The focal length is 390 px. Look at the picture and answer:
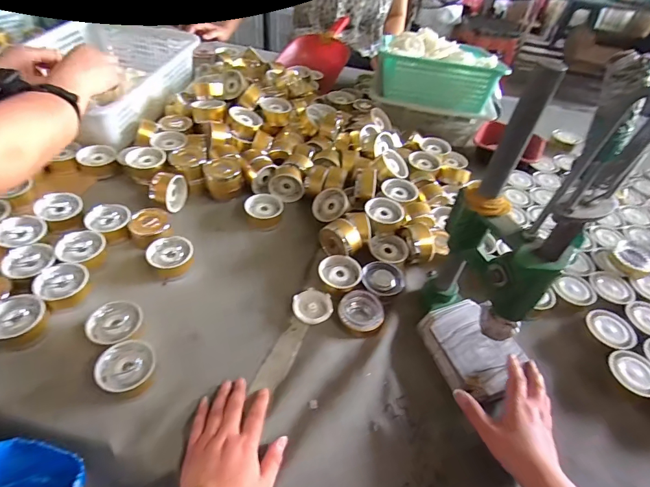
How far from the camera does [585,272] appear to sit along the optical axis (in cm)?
68.6

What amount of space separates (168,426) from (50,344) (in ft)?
0.712

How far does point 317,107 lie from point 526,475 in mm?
778

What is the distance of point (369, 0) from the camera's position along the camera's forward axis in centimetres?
143.4

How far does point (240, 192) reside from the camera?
0.779 metres

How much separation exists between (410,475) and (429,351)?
17.1 centimetres

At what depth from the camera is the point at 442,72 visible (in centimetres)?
87.2

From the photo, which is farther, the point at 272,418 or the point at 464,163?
the point at 464,163

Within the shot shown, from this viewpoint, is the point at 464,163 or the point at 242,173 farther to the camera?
the point at 464,163

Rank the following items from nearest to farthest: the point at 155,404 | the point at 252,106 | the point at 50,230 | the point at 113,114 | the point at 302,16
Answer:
the point at 155,404 → the point at 50,230 → the point at 113,114 → the point at 252,106 → the point at 302,16

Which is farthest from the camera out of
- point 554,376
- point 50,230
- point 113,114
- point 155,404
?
point 113,114

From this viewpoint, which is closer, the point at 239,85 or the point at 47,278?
the point at 47,278

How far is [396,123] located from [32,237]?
81.1cm

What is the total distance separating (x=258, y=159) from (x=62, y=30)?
75.7 cm

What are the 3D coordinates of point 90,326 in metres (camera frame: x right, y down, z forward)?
(-0.314, 0.111, 0.516)

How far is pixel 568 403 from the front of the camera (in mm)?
523

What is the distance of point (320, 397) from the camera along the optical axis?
1.678 feet

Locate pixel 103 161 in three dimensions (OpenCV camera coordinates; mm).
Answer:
(-450, -166, 782)

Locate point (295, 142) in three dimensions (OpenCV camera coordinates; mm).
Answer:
(-63, -220, 837)

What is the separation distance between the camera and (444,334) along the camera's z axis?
563mm

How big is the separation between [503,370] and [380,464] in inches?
8.08

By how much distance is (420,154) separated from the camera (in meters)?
0.851

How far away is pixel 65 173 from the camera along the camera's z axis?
76.9 centimetres
